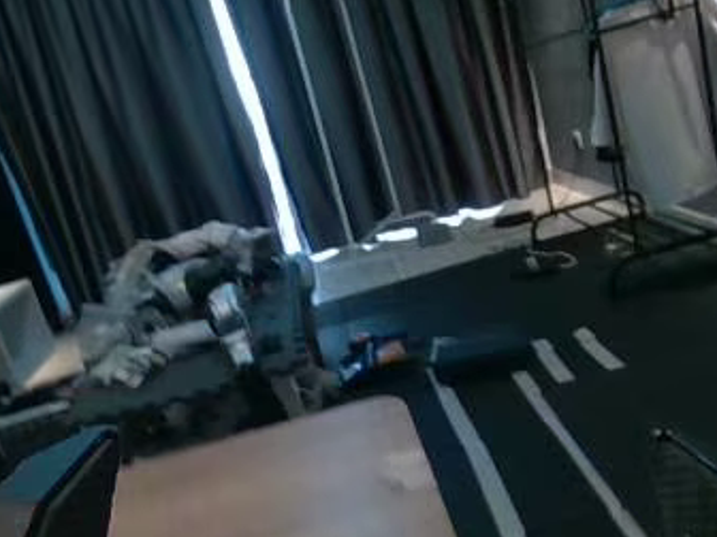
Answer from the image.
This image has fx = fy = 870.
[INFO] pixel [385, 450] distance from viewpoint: 58 centimeters
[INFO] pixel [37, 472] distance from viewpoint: 9 centimeters
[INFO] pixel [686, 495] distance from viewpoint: 10 centimeters
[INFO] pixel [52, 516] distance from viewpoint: 8 centimeters
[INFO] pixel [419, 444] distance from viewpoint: 58 centimeters
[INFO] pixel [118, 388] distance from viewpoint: 176 centimeters
